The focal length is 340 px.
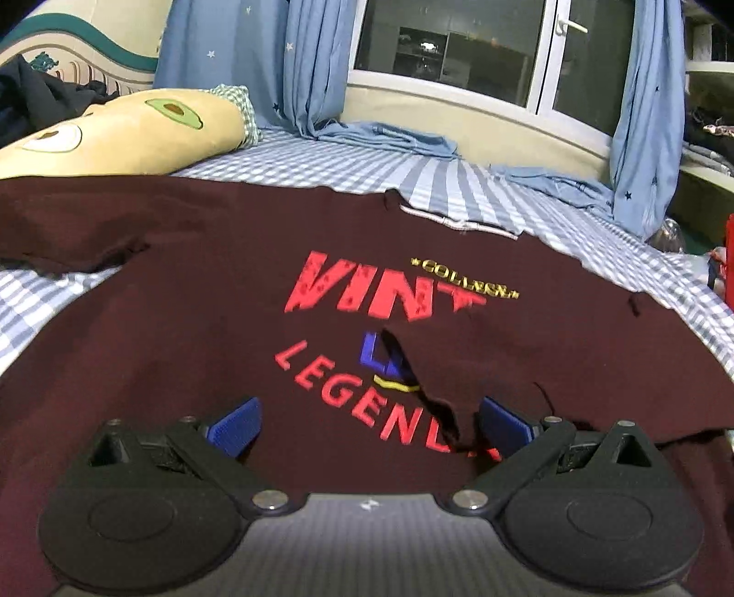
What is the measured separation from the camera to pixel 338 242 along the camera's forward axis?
0.32m

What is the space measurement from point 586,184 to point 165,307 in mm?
1406

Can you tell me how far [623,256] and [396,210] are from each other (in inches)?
23.22

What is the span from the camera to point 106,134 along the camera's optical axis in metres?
0.38

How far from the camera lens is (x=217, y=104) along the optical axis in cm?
67.6

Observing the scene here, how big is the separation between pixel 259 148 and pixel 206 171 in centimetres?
32.6

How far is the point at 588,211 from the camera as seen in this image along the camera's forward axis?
0.96 meters

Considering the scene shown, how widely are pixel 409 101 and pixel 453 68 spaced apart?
27.8cm

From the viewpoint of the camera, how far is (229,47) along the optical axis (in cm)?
104.2

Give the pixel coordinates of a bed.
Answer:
(459, 183)

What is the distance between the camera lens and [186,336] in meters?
0.18

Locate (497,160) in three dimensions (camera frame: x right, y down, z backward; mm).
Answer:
(527, -661, -1244)

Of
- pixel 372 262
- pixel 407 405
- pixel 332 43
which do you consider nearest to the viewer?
pixel 407 405

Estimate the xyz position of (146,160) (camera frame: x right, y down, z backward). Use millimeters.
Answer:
(-405, -284, -464)

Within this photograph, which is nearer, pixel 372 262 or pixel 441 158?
pixel 372 262

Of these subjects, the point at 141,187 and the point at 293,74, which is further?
the point at 293,74

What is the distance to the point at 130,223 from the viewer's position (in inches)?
11.67

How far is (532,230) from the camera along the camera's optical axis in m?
0.61
